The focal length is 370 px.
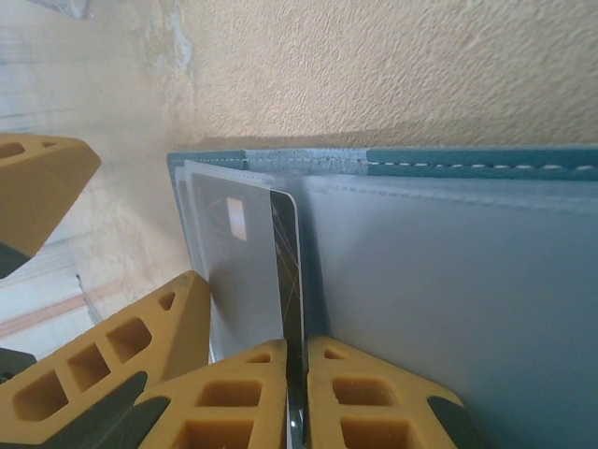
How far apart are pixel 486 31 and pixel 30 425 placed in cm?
12.0

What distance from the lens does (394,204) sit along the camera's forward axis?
6.6 cm

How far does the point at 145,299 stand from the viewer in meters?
0.113

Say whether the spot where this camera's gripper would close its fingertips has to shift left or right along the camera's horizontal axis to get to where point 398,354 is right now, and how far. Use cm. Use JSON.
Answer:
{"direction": "right", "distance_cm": 2.0}

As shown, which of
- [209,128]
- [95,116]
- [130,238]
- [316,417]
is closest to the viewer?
[316,417]

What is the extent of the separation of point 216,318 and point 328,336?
6.2 centimetres

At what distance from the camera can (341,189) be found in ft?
0.243

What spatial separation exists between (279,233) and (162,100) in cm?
8.5

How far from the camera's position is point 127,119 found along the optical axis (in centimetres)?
17.8

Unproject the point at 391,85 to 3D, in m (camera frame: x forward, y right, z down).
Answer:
(0.064, 0.016, -0.024)

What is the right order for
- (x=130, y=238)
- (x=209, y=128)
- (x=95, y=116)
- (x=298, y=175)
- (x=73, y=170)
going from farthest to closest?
(x=130, y=238) > (x=95, y=116) > (x=73, y=170) > (x=209, y=128) > (x=298, y=175)

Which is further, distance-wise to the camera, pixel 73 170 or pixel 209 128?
pixel 73 170

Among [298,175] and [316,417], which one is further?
[298,175]

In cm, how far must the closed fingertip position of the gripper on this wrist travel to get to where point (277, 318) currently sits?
1.3

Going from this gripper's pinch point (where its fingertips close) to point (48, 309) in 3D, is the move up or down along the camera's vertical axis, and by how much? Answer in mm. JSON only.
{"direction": "down", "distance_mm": 119}

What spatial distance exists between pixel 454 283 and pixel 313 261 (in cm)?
3.4

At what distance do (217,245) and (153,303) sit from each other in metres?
0.026

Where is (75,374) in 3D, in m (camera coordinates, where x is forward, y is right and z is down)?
(0.096, -0.058, 0.040)

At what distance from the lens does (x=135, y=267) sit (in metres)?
0.263

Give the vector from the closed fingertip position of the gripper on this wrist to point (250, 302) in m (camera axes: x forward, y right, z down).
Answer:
(0.020, -0.015, -0.009)

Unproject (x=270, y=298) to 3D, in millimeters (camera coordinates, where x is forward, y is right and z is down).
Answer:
(103, -7, 21)

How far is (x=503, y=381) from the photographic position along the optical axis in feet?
0.197

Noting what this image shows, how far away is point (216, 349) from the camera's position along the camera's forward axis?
0.149m

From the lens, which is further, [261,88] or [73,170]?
[73,170]

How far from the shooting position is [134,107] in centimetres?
16.5

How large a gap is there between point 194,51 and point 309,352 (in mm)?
92

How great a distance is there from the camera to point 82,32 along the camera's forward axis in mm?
192
